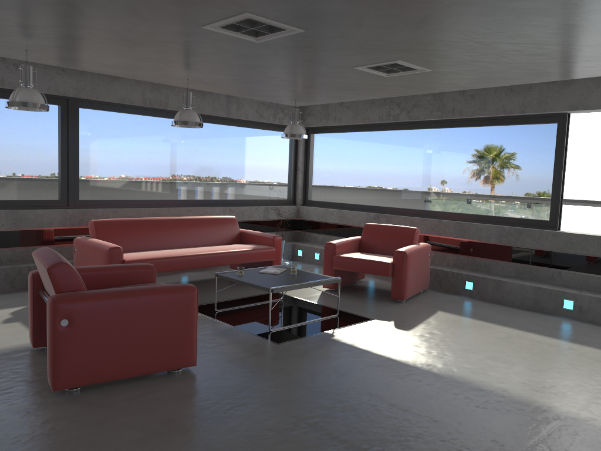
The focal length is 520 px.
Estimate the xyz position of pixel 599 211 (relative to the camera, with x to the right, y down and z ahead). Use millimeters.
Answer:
(4840, -233, 8425)

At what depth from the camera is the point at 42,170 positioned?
270 inches

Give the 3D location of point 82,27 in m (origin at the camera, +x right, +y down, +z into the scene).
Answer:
(-1.74, -1.58, 4.16)

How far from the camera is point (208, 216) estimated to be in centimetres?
771

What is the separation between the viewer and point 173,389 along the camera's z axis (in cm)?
367

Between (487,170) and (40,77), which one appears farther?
(487,170)

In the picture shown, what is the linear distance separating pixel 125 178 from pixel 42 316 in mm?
3715

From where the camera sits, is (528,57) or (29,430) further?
(528,57)

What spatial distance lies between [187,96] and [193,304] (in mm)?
3219

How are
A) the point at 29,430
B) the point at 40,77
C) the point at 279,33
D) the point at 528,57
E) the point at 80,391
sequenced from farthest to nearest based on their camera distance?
1. the point at 40,77
2. the point at 528,57
3. the point at 279,33
4. the point at 80,391
5. the point at 29,430

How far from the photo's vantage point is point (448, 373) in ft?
13.8

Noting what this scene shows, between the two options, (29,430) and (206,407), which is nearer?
(29,430)

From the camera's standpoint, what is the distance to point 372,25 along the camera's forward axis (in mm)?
3783

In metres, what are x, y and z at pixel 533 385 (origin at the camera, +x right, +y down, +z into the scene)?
(1.79, 1.23, 4.00)

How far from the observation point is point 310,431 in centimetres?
314

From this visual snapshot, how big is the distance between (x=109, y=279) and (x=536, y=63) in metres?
4.30

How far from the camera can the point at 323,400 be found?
141 inches

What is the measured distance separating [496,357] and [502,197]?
3.25 metres

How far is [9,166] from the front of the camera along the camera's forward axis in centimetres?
659

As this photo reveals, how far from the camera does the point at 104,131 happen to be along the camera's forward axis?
7381mm

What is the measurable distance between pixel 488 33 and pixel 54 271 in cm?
354

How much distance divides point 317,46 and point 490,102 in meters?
3.64

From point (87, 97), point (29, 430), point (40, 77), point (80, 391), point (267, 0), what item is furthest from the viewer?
point (87, 97)
